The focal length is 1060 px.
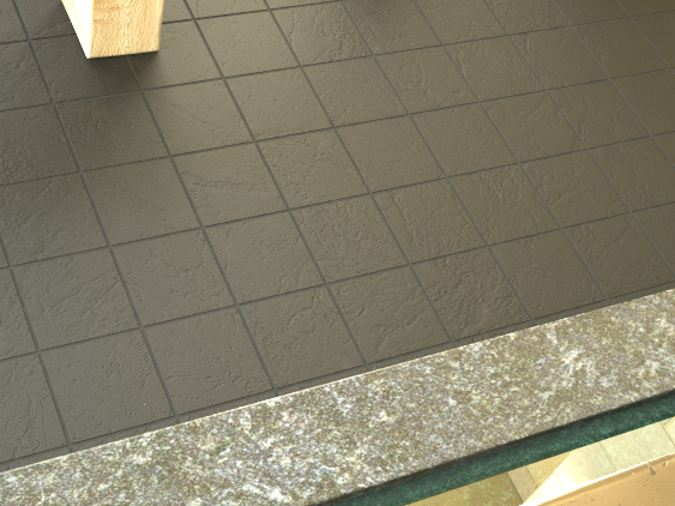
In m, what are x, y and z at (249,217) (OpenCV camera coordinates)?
(-0.14, -0.06, 1.74)

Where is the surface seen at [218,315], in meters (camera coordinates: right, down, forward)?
(-0.18, 0.10, 1.61)

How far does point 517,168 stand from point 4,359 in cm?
98

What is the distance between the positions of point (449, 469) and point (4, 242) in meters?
0.75

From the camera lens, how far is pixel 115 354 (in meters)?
1.53

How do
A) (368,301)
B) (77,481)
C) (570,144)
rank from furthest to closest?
(570,144)
(368,301)
(77,481)

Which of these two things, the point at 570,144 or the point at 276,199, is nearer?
the point at 276,199

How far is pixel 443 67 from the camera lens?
6.82 feet

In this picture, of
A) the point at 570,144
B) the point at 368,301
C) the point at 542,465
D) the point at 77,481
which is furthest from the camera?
the point at 570,144

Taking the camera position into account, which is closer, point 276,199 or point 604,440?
point 604,440

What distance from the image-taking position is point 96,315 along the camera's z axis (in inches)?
61.4

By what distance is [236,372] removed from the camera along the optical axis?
1560 mm

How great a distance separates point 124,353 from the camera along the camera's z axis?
5.03ft

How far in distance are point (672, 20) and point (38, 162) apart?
140 cm

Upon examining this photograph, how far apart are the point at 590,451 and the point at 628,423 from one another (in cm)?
9

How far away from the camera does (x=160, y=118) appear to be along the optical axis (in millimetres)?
1824

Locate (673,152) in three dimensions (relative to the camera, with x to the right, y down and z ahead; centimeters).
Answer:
(64, -19, 209)

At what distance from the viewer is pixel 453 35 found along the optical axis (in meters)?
2.14

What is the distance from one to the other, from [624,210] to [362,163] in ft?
1.60

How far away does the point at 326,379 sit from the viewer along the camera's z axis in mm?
1592

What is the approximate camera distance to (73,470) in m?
1.32

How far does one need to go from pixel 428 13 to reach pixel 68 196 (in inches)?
34.2

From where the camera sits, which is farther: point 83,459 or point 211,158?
point 211,158
